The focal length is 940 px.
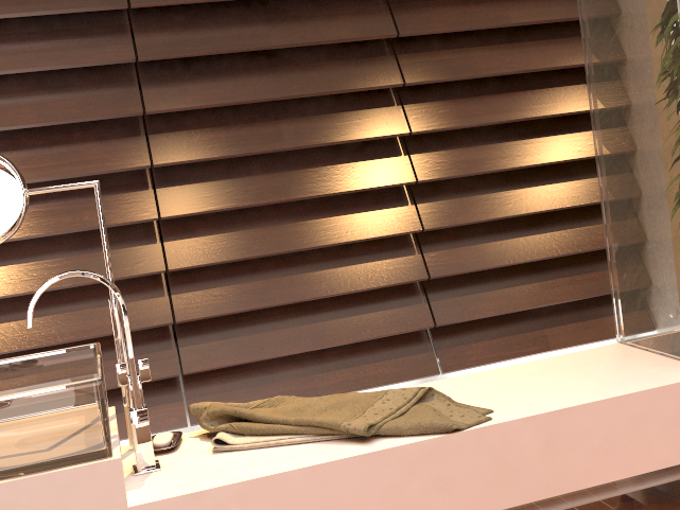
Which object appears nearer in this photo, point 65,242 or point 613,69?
point 613,69

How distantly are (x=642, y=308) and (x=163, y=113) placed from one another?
6.80 ft

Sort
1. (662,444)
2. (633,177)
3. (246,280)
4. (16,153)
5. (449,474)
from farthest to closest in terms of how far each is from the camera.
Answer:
(246,280) > (16,153) > (633,177) > (662,444) > (449,474)

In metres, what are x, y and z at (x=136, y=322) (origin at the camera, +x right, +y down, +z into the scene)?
(-0.72, 0.24, 3.39)

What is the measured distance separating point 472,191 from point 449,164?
0.53 feet

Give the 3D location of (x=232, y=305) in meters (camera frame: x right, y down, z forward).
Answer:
(-0.39, 0.18, 3.48)

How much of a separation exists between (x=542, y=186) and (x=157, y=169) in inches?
60.6

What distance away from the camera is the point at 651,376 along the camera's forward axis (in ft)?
5.81

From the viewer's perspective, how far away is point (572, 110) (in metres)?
3.77

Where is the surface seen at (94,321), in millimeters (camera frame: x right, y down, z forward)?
(-863, 233, 3372)

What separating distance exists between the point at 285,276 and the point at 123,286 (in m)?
0.59

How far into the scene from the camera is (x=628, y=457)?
1.70 m

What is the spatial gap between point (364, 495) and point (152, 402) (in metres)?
2.04

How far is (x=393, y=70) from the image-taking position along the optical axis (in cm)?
359

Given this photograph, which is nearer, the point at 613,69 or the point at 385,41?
the point at 613,69

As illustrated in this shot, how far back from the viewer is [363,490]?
1.57 metres

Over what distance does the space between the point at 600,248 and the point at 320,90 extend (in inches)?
52.6

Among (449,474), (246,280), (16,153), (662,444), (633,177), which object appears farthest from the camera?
(246,280)

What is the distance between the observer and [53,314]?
336cm

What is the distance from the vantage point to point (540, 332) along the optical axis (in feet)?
12.6

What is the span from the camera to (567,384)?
5.91 ft

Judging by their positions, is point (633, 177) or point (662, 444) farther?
point (633, 177)

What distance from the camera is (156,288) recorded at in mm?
3461
